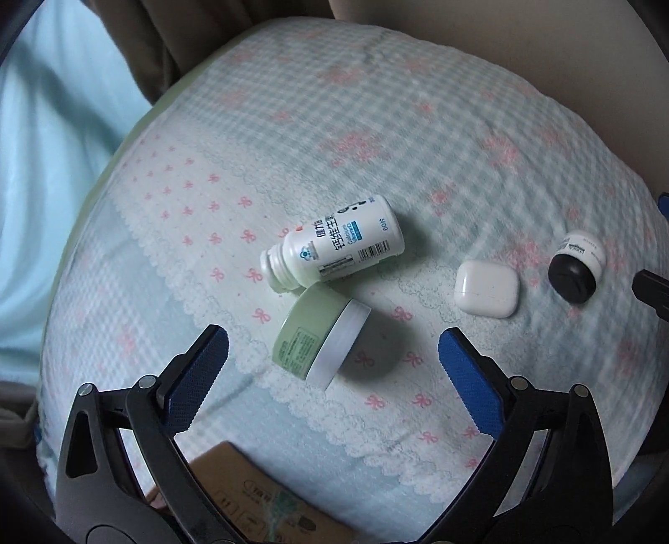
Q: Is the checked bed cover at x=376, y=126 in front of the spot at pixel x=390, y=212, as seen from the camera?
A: nope
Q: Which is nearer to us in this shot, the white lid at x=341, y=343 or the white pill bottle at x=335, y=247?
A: Between the white lid at x=341, y=343 and the white pill bottle at x=335, y=247, the one closer to the camera is the white lid.
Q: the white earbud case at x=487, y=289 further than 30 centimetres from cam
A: nope
